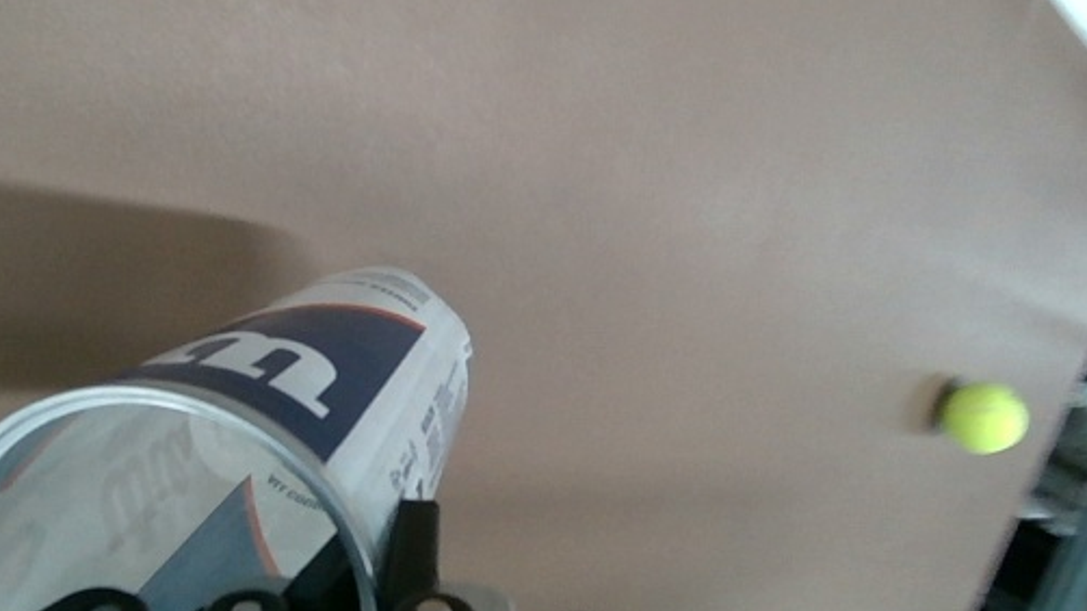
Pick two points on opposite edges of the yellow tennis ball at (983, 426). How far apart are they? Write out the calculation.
Physical span ≈ 6.8 cm
Opposite edges: (983, 384), (983, 453)
Span in pixels = 453 − 384 = 69 px
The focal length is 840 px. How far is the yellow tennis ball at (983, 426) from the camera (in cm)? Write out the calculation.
Distance = focal length × physical span / span in pixels = 840 × 6.8 / 69 = 82.8 cm
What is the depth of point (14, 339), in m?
0.30
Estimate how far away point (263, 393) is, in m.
0.15
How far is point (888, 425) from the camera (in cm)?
77.1
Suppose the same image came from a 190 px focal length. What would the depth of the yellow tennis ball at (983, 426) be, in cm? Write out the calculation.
Distance = focal length × physical span / span in pixels = 190 × 6.8 / 69 = 18.7 cm
